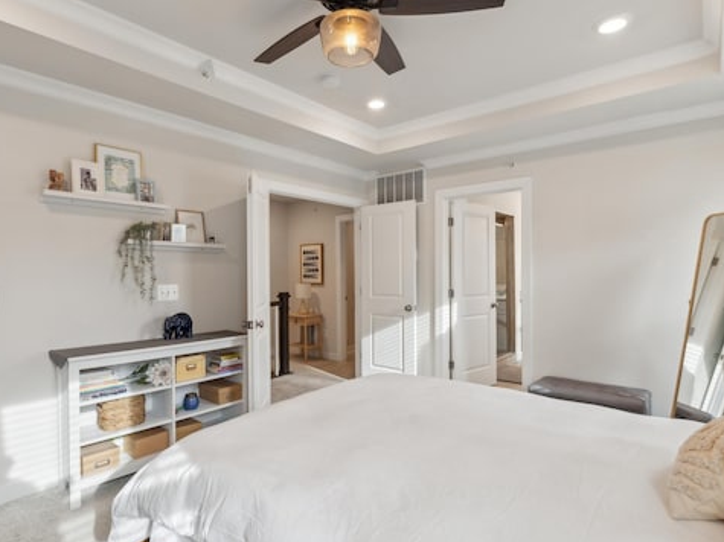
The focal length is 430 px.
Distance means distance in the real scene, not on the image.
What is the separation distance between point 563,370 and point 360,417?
257 centimetres

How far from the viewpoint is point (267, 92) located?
3.12 m

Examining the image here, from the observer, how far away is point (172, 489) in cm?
138

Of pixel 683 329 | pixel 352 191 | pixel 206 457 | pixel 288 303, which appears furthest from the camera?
pixel 288 303

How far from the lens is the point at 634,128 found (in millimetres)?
3381

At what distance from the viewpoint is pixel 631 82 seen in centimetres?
295

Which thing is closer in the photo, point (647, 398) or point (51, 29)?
point (51, 29)

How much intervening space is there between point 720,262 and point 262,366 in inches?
125

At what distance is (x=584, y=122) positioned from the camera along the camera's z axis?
3.41 m

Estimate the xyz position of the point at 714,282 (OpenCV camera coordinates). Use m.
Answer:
(2.18, 0.07, 2.74)

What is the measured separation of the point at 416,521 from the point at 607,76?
3154 millimetres

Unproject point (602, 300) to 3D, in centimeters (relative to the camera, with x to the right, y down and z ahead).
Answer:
(192, 24, 350)

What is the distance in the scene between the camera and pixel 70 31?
7.15ft

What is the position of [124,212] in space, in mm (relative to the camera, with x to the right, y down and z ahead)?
(-1641, -403, 2905)

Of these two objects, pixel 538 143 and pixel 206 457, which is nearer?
pixel 206 457

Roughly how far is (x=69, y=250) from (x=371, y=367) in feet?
10.1

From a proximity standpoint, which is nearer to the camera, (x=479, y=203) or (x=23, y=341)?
(x=23, y=341)

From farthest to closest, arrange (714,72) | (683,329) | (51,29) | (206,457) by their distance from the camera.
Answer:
1. (683,329)
2. (714,72)
3. (51,29)
4. (206,457)

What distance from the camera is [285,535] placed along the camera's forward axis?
1054 mm

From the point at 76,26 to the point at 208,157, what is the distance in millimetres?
1308

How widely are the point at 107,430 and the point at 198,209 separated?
169cm

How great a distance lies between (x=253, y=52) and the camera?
2.68m

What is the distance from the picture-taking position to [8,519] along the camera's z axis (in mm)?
2195
